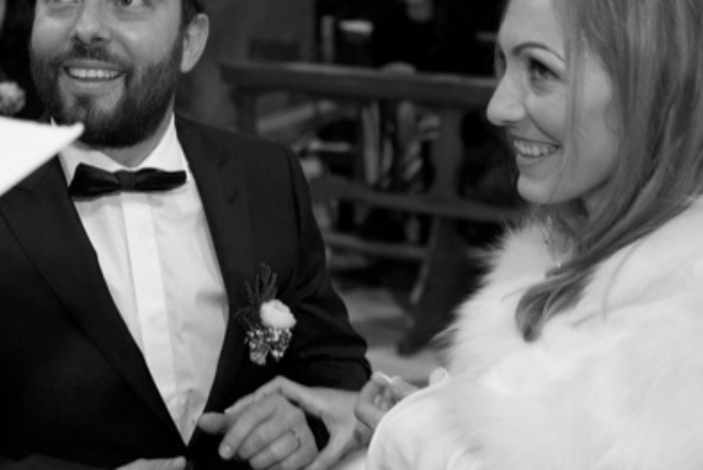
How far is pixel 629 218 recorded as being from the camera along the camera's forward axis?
1.62 metres

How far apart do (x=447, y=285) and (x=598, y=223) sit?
13.4 feet

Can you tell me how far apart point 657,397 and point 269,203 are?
3.13 ft

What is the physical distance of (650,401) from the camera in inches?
55.2

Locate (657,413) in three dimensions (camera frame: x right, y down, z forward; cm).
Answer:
(35, 20, 139)

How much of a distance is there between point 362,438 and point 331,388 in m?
0.11

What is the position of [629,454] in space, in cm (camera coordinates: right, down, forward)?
(32, 25, 139)

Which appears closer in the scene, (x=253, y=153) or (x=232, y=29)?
(x=253, y=153)

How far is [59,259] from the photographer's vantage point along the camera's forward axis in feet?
6.23

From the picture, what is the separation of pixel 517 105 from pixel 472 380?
40 cm

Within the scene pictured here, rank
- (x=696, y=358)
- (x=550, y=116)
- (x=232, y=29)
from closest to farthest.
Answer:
(x=696, y=358) < (x=550, y=116) < (x=232, y=29)

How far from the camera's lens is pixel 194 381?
206 cm

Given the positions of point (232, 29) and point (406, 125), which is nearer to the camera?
point (406, 125)

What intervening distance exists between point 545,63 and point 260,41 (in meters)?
5.98

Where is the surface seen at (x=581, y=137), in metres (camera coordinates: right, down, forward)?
(0.31, -0.13, 1.67)

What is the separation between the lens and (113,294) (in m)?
1.99

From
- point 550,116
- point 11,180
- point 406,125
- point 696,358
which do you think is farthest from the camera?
point 406,125

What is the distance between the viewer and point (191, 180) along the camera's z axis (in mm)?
2137

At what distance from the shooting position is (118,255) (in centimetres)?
202

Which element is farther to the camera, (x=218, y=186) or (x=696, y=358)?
(x=218, y=186)

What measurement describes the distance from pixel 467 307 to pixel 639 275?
0.38 metres

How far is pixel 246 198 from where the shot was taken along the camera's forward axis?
7.05 ft

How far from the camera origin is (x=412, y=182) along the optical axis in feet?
19.4
